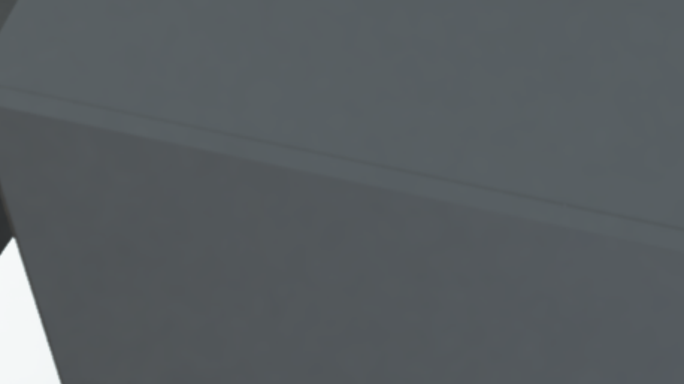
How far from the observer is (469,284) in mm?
427

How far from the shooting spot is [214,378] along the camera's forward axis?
50.2cm

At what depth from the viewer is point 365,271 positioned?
436mm

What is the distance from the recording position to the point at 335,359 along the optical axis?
47.3 centimetres

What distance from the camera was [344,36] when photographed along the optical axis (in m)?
0.438

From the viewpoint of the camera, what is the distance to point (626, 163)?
16.11 inches

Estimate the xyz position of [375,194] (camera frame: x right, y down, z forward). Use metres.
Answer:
(0.008, 0.001, 0.410)

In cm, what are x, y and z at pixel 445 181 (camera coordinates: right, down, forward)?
(2.4, -0.2, 40.8)

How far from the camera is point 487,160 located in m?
0.412

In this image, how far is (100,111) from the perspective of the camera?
0.426 m

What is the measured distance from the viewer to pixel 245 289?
1.507ft
